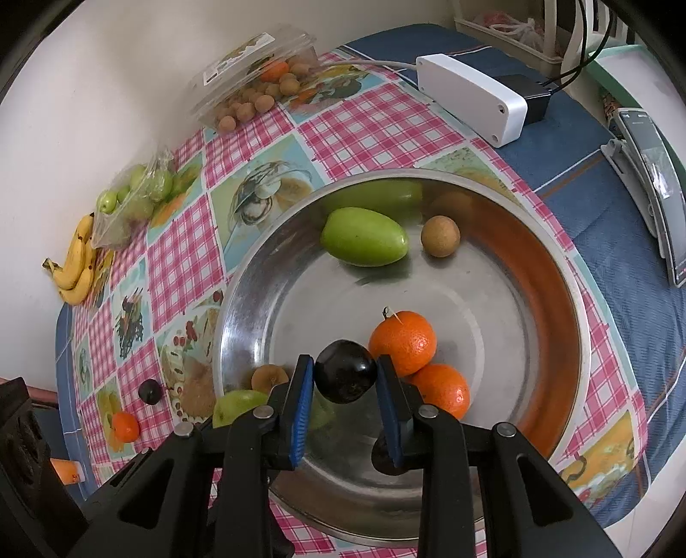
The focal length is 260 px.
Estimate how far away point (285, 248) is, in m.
0.18
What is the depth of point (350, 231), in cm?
15.1
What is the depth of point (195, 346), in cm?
20.9
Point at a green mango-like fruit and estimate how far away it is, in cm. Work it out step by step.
Location: (360, 237)
Opposite edges: (325, 225), (407, 252)
Span in pixels = √((407 − 325)² + (252 − 225)²) = 86 px
Physical span ≈ 5.2 cm
Depth = focal length × physical span ÷ span in pixels = 260 × 5.2 ÷ 86 = 15.7 cm
